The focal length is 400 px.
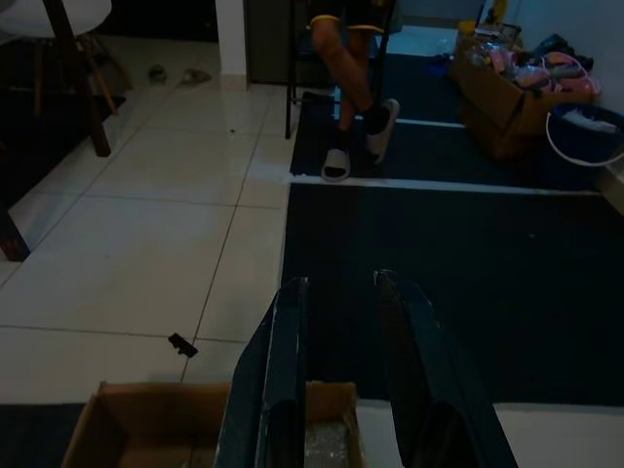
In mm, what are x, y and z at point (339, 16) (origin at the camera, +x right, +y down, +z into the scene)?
(94, -691, 1295)

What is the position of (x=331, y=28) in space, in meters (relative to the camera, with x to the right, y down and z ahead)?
(0.066, -0.630, 1.256)

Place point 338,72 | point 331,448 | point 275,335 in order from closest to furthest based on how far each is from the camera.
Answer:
point 275,335 < point 331,448 < point 338,72

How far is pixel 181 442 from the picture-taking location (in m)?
0.767

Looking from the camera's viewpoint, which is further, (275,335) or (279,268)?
(279,268)

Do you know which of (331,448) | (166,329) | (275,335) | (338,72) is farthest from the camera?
(338,72)

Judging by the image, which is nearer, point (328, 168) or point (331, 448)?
point (331, 448)

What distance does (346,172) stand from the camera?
1.514 m

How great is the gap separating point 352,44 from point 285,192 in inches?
22.32

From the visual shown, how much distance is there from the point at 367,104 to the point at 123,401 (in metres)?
1.206

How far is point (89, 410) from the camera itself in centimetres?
64.1

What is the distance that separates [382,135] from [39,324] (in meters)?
1.235

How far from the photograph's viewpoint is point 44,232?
3.988ft

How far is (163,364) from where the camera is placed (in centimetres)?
90.8

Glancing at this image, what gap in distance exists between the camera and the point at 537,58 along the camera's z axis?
169.1 centimetres

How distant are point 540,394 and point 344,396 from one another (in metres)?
0.501

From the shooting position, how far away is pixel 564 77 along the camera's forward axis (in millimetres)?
1583

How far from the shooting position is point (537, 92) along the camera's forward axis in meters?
1.549

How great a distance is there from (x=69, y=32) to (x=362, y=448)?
1.454 m

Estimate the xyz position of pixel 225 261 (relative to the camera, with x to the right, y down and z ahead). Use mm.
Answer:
(-246, 94, 1159)

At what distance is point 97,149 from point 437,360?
1.720 meters

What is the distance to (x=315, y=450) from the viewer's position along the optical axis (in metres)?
0.732

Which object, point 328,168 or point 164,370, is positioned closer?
point 164,370
